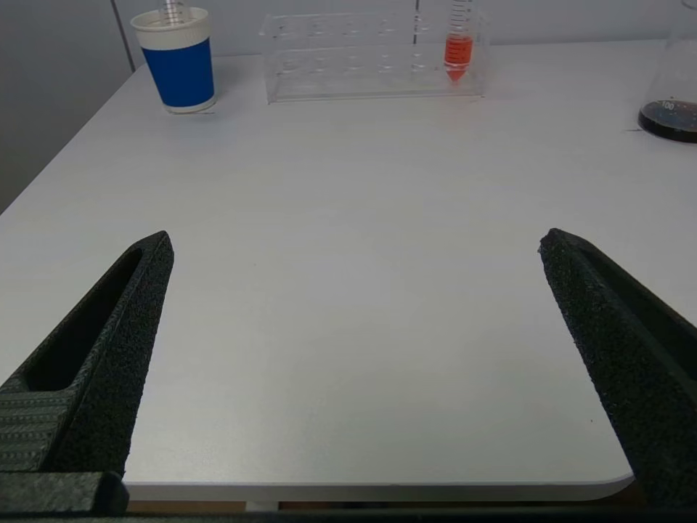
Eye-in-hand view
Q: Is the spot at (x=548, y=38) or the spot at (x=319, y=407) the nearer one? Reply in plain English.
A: In the depth comparison of the spot at (x=548, y=38) and the spot at (x=319, y=407), the closer one is the spot at (x=319, y=407).
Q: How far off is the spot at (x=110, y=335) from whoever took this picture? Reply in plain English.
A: The camera is separated from the spot at (x=110, y=335) by 3 inches.
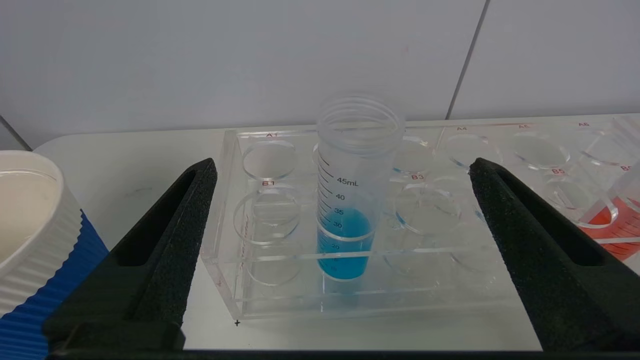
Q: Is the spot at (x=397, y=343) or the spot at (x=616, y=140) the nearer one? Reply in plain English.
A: In the depth comparison of the spot at (x=397, y=343) and the spot at (x=616, y=140), the closer one is the spot at (x=397, y=343).
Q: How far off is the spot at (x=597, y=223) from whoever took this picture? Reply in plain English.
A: The camera is separated from the spot at (x=597, y=223) by 7 inches.
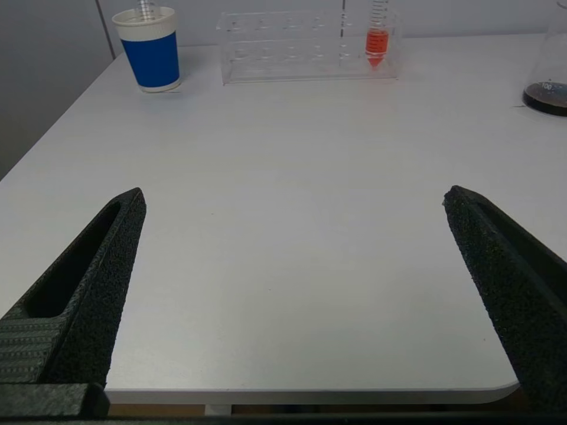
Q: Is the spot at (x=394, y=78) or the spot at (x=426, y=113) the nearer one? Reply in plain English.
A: In the depth comparison of the spot at (x=394, y=78) and the spot at (x=426, y=113), the closer one is the spot at (x=426, y=113).
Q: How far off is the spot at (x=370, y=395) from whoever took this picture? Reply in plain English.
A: The camera is separated from the spot at (x=370, y=395) by 8 inches.
